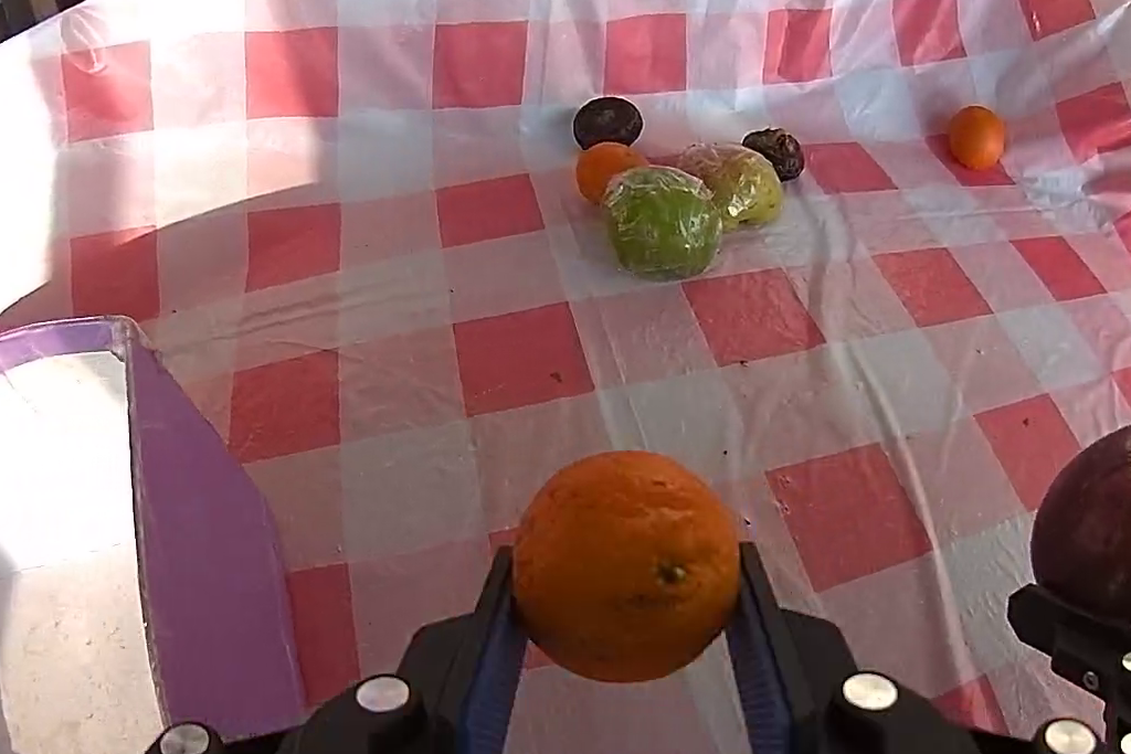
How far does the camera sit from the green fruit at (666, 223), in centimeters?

31.1

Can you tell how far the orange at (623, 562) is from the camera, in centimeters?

9.7

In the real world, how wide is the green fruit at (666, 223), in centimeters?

5.6

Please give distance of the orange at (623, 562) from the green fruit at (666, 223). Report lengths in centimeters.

23.9

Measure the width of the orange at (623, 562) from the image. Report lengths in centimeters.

3.5

